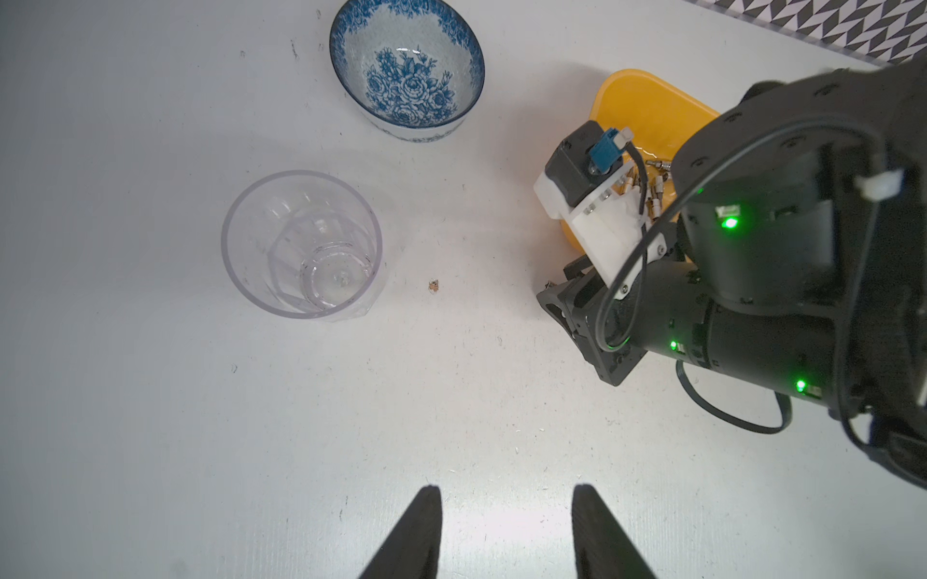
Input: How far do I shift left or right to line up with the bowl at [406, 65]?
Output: Left 66 mm.
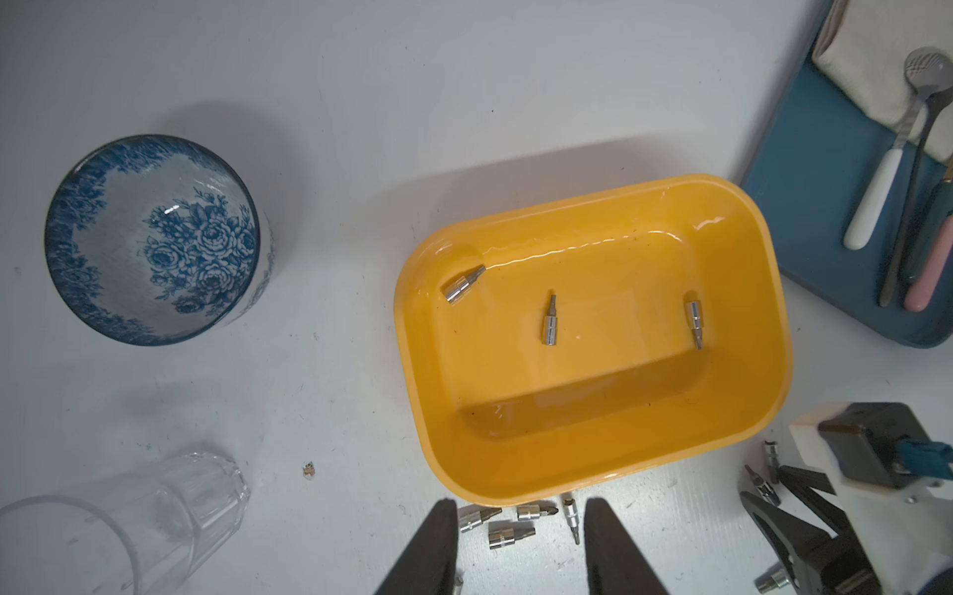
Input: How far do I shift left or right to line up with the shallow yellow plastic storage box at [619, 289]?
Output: Right 107 mm.
